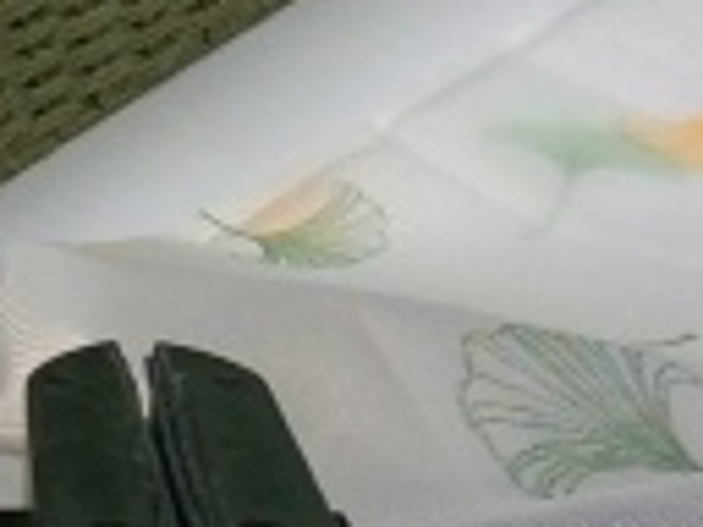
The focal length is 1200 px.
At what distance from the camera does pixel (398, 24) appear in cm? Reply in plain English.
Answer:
Roughly 42.3 centimeters from the viewpoint.
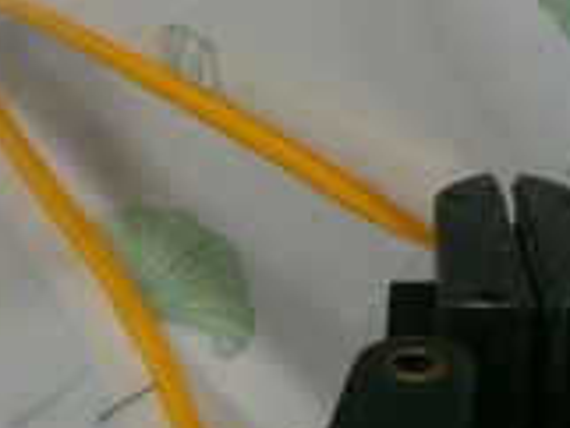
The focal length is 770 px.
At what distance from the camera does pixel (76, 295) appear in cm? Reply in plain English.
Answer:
Roughly 18.4 centimeters from the viewpoint.
